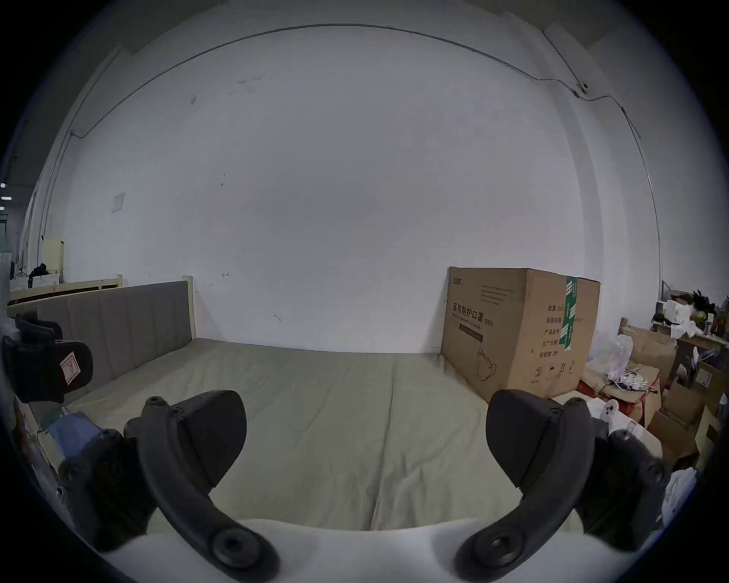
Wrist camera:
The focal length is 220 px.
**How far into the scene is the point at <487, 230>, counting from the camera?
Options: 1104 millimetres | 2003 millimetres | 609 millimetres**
1104 millimetres

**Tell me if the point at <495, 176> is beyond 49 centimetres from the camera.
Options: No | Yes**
Yes

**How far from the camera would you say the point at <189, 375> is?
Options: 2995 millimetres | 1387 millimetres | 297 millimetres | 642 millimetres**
642 millimetres

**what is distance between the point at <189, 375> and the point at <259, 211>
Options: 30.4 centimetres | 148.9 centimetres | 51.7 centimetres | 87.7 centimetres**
87.7 centimetres

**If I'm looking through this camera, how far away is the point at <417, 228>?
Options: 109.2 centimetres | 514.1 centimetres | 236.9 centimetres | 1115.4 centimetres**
109.2 centimetres

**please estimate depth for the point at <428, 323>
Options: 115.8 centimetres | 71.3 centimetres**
115.8 centimetres

